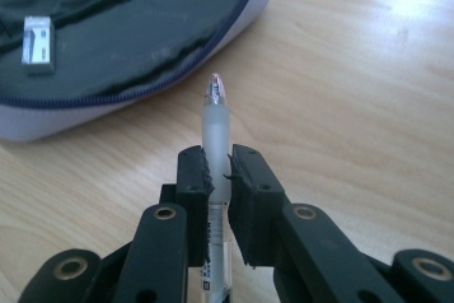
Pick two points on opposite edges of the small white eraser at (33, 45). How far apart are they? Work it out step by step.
Actual span ≈ 1.9 cm
Endpoints: (23, 45), (52, 45)
Span in pixels = 52 - 23 = 29 px
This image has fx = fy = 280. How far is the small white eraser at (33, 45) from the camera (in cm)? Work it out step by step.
Distance from the camera = focal length · actual span / span in pixels = 280 · 1.9 / 29 = 18.3 cm
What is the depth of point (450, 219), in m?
0.133
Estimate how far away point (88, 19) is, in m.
0.219
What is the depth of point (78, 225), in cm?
14.2
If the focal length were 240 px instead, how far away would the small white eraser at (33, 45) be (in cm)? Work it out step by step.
Distance from the camera = focal length · actual span / span in pixels = 240 · 1.9 / 29 = 15.7 cm
